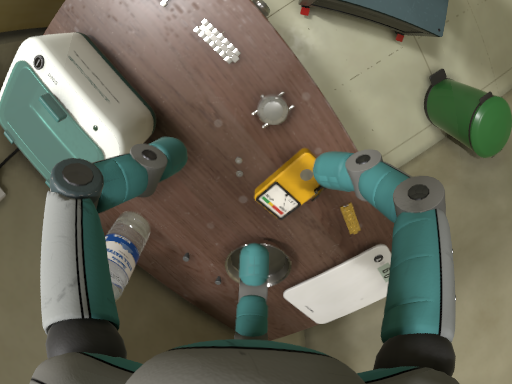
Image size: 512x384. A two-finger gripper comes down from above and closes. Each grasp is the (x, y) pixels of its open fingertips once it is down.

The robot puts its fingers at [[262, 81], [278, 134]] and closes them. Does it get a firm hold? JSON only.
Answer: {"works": true}

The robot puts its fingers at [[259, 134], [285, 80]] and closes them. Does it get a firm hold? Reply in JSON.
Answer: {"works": false, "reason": "slips"}

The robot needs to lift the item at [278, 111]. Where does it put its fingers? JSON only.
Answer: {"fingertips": [[249, 87], [293, 128]]}

